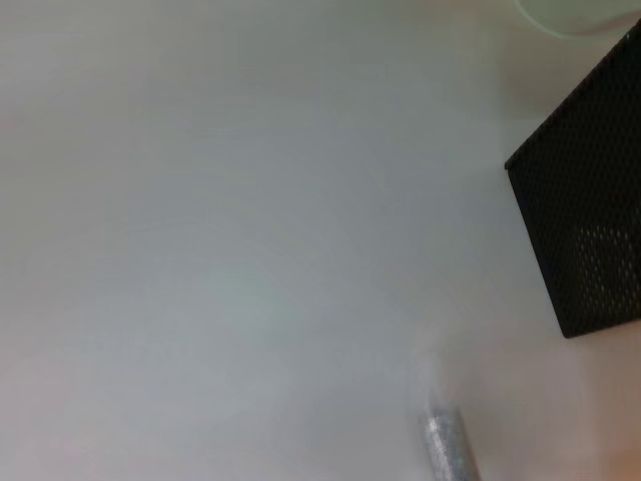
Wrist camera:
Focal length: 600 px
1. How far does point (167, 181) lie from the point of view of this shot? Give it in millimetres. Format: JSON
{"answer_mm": 221}
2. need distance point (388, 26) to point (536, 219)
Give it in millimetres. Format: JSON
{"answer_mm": 100}
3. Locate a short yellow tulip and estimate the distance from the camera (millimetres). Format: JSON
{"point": null, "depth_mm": null}
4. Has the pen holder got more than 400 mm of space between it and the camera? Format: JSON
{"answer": false}
